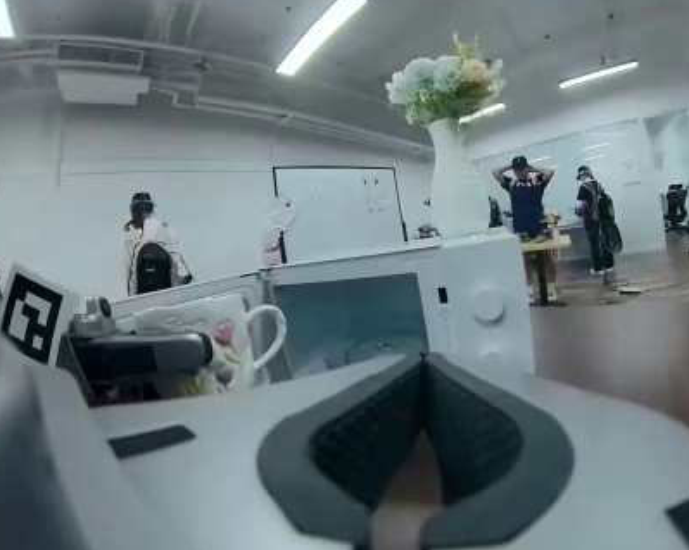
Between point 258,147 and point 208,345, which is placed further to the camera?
point 258,147

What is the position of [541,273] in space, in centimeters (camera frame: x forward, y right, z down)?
(212.6, 192.7, 5.2)

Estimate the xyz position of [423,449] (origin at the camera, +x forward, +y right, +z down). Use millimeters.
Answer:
(312, 89, 233)

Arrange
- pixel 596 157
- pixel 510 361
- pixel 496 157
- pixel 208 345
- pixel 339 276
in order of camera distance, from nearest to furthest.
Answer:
pixel 208 345, pixel 510 361, pixel 339 276, pixel 596 157, pixel 496 157

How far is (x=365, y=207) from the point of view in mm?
2441

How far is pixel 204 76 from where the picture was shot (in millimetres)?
2606

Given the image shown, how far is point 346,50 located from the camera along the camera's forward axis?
9.756 ft

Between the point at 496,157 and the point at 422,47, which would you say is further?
the point at 496,157

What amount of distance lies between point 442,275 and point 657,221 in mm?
5420

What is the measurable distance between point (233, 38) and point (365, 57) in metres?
1.882

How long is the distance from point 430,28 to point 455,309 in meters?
4.047

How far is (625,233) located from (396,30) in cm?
506.5

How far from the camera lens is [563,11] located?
1523 millimetres

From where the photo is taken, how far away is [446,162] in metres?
0.383

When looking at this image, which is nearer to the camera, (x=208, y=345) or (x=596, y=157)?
(x=208, y=345)

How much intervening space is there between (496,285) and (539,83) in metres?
5.623

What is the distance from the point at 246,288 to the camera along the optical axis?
471 millimetres

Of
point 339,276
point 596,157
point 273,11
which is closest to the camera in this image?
point 339,276

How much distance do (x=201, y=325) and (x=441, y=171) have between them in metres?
0.392

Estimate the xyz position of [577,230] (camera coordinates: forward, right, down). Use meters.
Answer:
(3.112, 3.754, -0.611)

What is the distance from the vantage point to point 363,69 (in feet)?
11.283

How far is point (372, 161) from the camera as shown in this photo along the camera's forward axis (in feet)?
14.660

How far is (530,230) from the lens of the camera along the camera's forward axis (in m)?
2.175
